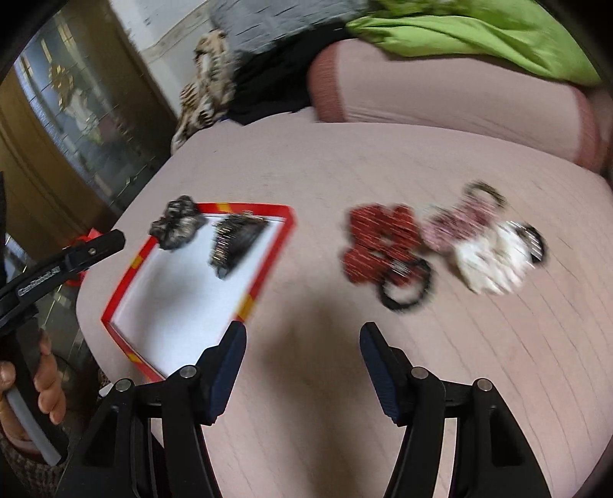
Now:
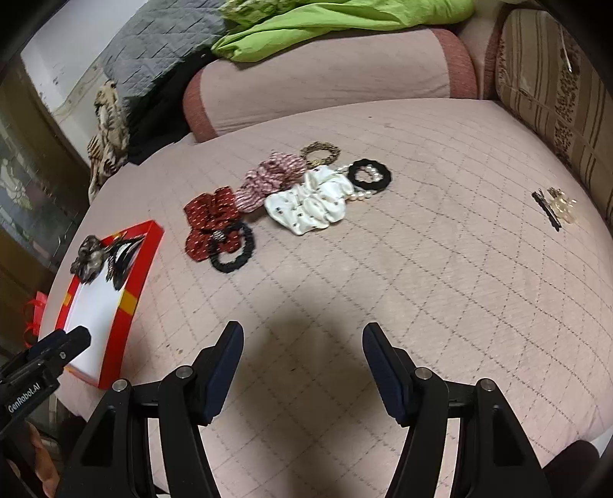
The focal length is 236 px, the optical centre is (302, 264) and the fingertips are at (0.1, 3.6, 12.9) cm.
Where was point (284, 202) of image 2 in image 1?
[475, 255]
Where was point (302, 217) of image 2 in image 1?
[487, 278]
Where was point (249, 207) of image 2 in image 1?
[438, 246]
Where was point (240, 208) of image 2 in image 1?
[429, 243]
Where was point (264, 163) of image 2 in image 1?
[472, 209]
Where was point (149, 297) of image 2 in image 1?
[278, 307]
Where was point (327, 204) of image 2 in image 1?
[511, 274]
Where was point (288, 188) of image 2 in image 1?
[475, 238]
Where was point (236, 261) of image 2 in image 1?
[407, 301]
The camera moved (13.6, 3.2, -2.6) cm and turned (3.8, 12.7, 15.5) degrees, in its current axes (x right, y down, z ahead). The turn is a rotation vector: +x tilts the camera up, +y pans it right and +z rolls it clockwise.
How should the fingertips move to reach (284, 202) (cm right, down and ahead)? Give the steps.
Same point in image 1: (475, 255)
Lens distortion: too large to triangulate
Depth by eye ~ 24.0 cm
Right of the camera ~ -1.9 cm
Down from the camera ~ -6.5 cm
Offset = (right, down, depth) - fingertips = (-1.9, -6.5, 24.0) - (0.1, 3.6, 12.9) = (-2.0, -10.1, 11.1) cm
Is that point where the fingertips would close? no
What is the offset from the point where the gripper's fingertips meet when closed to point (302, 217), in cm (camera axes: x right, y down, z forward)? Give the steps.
Same point in image 1: (487, 278)
Lens distortion: too large to triangulate
Depth by eye ~ 23.6 cm
Right of the camera = (x - centre x) * depth / focal length = (302 - 302) * 23.6 / 236 = 0.0 cm
Down from the camera = (y - centre y) * depth / focal length = (217 - 264) * 23.6 / 236 = -4.7 cm
Offset = (right, down, depth) - fingertips = (0.0, -4.7, 23.6) - (0.1, 3.6, 12.9) = (-0.1, -8.3, 10.7) cm
Is that point where the fingertips would close? no
